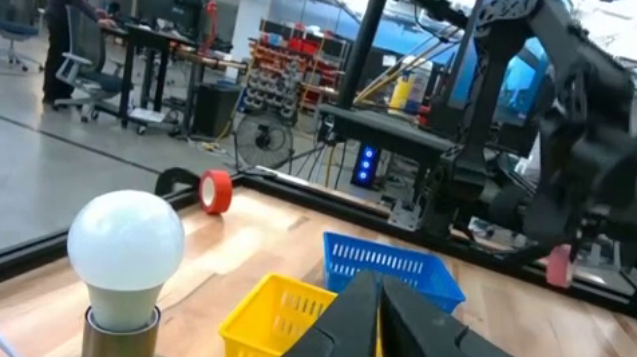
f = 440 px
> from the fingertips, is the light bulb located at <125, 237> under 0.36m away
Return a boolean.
true
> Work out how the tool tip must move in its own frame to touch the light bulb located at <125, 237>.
0.113m left, 0.025m down, 0.096m forward
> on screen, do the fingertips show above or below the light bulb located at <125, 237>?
below
